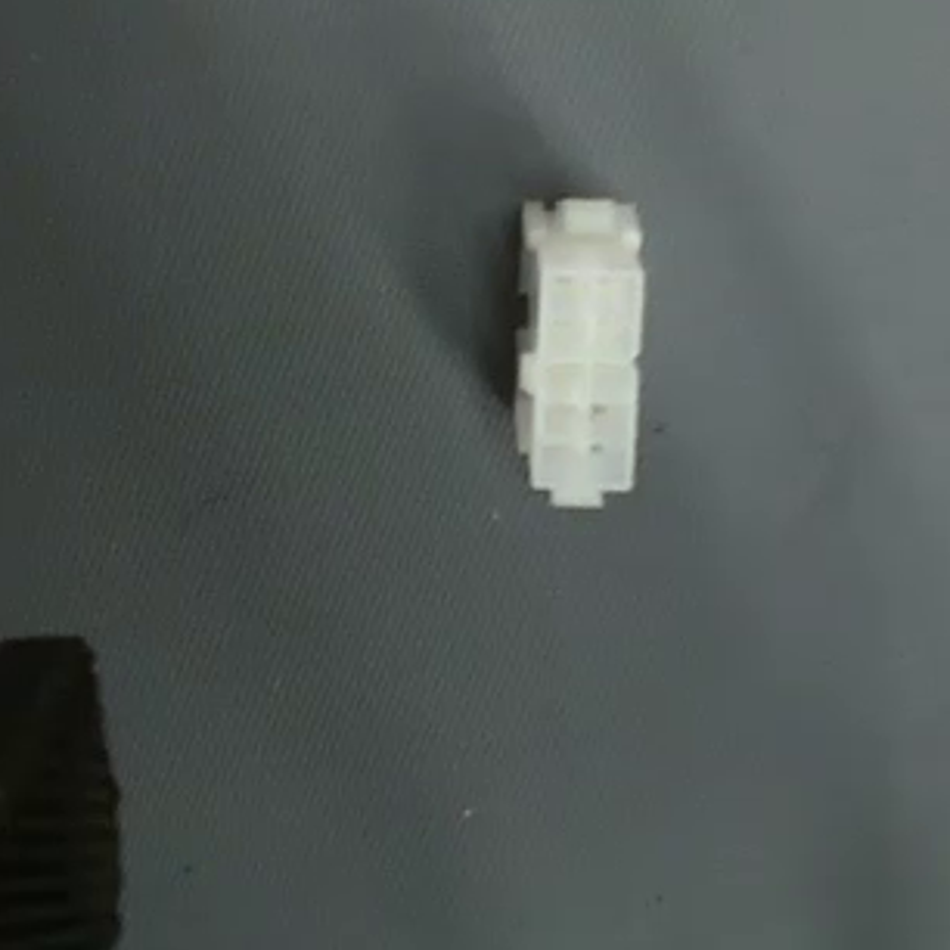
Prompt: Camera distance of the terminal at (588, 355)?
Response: 7 inches.

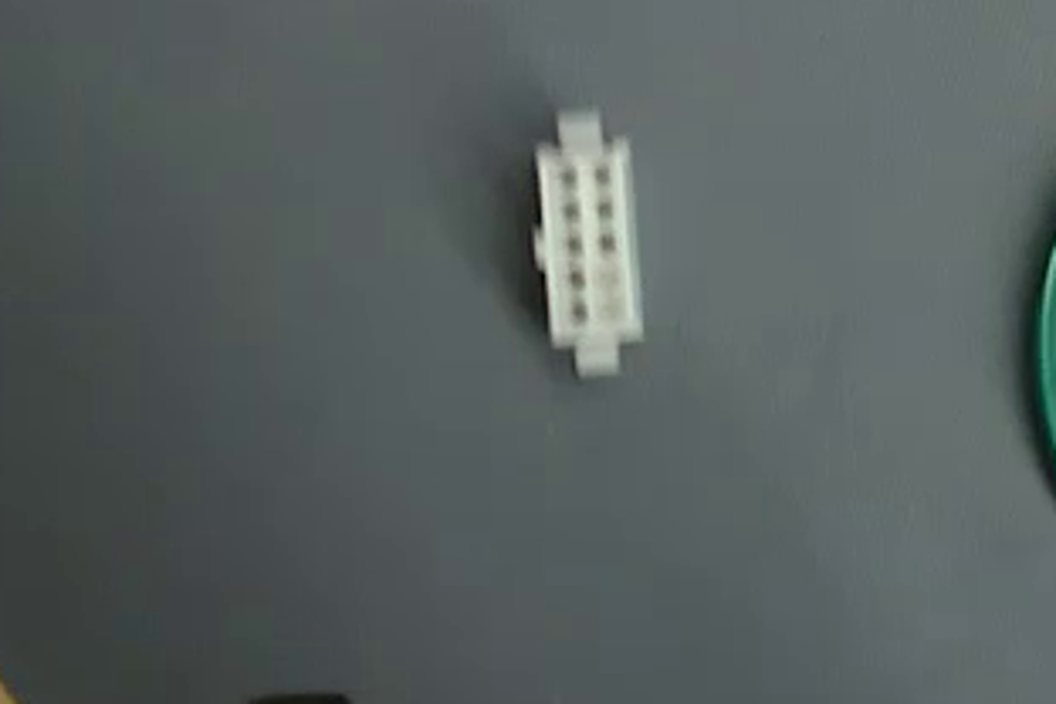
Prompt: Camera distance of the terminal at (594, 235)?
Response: 10 inches.

